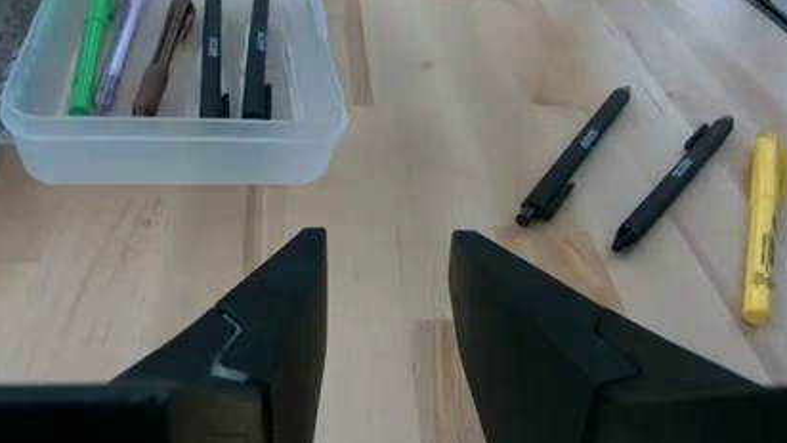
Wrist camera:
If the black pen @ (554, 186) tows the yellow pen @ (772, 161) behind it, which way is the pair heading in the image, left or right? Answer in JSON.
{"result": "left"}
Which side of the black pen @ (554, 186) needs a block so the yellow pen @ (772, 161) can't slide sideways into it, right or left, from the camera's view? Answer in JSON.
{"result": "right"}
